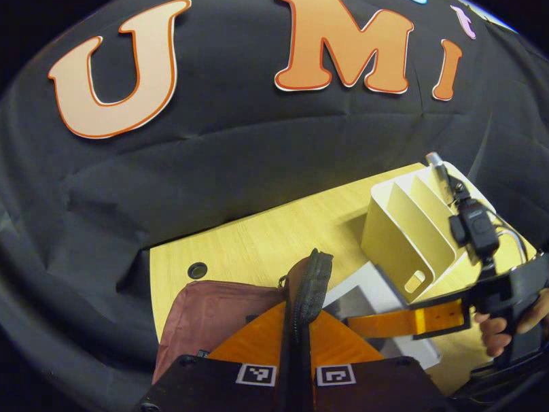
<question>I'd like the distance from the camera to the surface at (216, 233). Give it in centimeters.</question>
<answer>63.9</answer>
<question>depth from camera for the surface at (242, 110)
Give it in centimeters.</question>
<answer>39.9</answer>
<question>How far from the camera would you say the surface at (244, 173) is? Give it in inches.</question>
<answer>20.9</answer>
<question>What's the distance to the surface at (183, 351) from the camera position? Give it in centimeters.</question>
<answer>27.6</answer>
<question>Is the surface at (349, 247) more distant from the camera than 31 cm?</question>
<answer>yes</answer>
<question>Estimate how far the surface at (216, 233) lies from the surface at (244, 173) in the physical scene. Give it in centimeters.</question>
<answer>23.9</answer>
